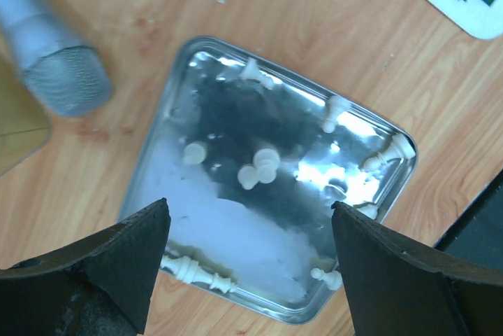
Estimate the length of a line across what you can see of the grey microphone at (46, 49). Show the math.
Actual size ~ 3.9 cm
Edges: (17, 65), (77, 34)
Apparent size = sqrt((77 - 17)**2 + (65 - 34)**2) = 68 px
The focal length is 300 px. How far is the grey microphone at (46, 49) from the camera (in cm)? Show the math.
Distance = focal length * actual size / apparent size = 300 * 3.9 / 68 = 17.2 cm
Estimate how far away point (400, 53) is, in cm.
20.4
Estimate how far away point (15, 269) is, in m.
0.067
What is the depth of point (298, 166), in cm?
22.8
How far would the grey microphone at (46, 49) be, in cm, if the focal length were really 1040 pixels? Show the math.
Distance = focal length * actual size / apparent size = 1040 * 3.9 / 68 = 59.6 cm
